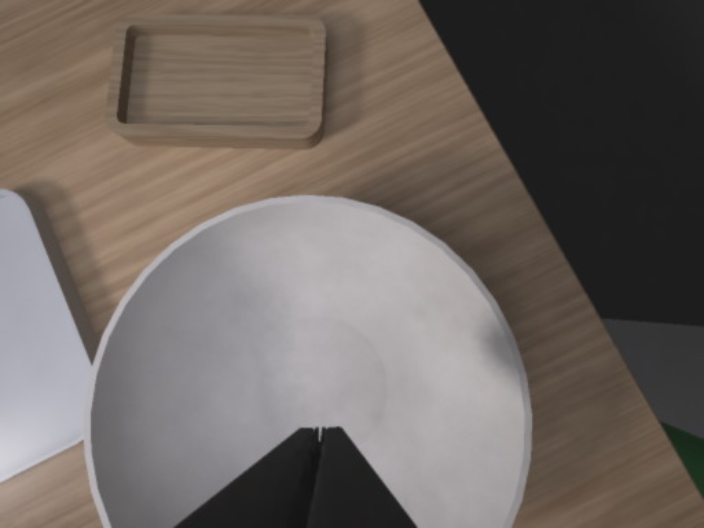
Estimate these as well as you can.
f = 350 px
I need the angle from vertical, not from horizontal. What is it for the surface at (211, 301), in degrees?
50
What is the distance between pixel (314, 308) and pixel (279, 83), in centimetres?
13.5
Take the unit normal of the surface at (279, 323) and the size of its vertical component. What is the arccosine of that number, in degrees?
5
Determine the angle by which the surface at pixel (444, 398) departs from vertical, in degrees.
52
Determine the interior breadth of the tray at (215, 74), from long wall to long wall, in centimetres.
6.1
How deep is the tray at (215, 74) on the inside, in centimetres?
0.8
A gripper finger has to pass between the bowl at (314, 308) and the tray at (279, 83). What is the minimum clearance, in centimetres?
5.3
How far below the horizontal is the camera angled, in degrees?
84
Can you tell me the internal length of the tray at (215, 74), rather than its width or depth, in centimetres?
11.2
